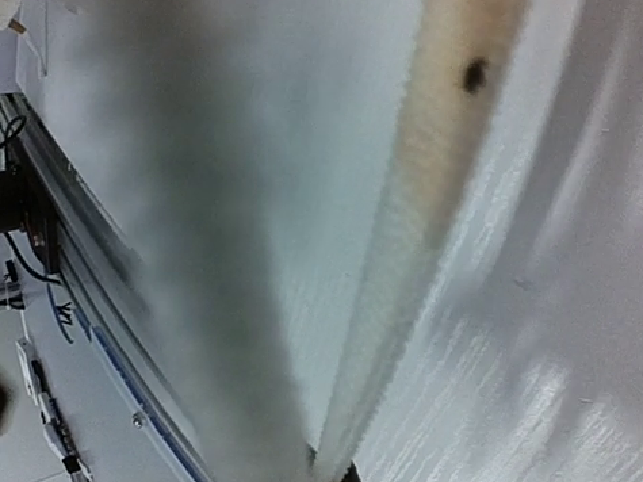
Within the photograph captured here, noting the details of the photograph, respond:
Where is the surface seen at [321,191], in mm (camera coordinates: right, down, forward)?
(0, -15, 141)

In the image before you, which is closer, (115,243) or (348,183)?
(348,183)

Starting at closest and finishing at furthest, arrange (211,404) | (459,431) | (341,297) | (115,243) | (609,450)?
(609,450), (459,431), (341,297), (211,404), (115,243)

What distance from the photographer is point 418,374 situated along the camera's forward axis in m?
0.13

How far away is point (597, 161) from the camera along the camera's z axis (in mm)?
85

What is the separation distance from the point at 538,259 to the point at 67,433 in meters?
0.74

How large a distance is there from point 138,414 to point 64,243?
16.0cm

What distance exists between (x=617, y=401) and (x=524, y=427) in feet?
0.09

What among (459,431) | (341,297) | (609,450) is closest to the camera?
(609,450)

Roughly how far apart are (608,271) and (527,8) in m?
0.06

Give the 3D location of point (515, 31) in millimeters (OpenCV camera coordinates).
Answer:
(43, -46, 89)

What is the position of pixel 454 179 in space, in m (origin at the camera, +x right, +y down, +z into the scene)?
(0.032, -0.015, 0.109)

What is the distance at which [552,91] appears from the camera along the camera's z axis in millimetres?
88

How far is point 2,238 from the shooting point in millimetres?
610

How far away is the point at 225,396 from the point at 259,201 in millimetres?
103

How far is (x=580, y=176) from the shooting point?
88mm

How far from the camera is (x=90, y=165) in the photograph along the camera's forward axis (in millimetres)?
296

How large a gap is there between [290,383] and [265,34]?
0.419 ft

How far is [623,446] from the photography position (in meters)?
0.09

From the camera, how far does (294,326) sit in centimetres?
16.5

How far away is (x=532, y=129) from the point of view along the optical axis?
93 millimetres

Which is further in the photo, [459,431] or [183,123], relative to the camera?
[183,123]

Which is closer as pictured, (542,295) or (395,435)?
(542,295)
